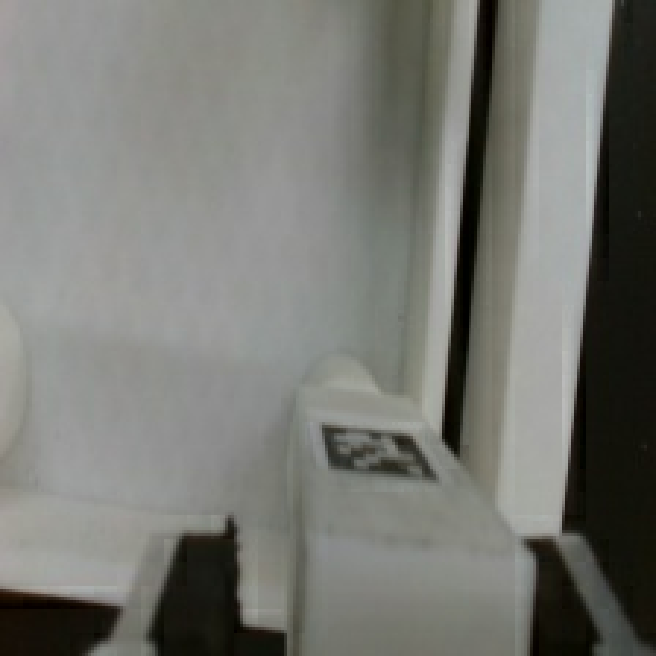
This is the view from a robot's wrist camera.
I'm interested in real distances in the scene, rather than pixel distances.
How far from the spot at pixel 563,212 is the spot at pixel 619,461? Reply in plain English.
Roughly 2.8 in in a straight line.
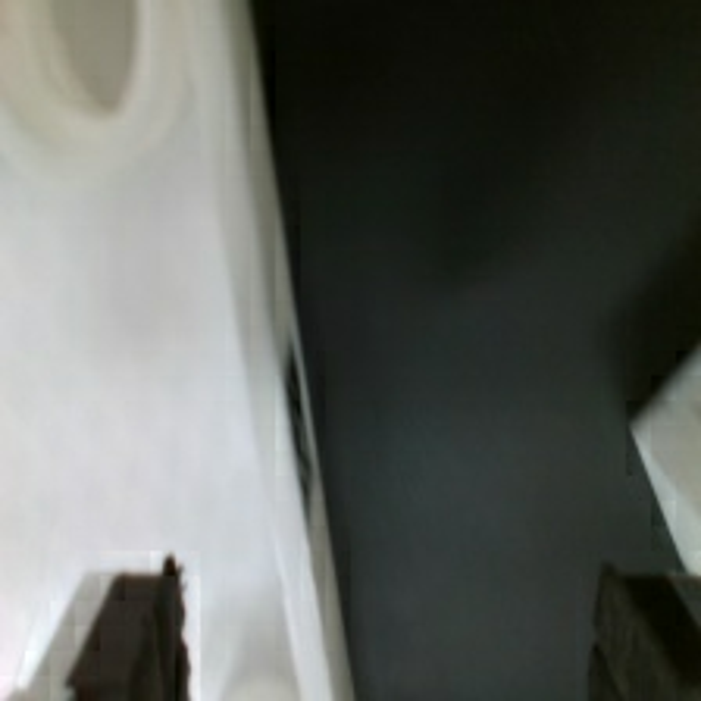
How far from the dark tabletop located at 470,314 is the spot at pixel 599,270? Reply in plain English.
Roughly 1.3 in in a straight line.
